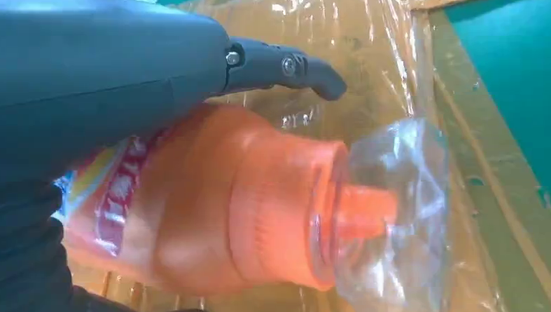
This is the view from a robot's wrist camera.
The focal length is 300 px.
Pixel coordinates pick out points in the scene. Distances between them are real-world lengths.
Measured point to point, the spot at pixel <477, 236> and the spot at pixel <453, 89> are 0.079 m apart.
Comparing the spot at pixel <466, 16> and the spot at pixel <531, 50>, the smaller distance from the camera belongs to the spot at pixel <531, 50>.
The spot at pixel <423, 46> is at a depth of 0.176 m.
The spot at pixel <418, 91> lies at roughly 0.161 m from the camera.
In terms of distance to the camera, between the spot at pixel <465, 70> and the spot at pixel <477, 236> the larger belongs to the spot at pixel <465, 70>.
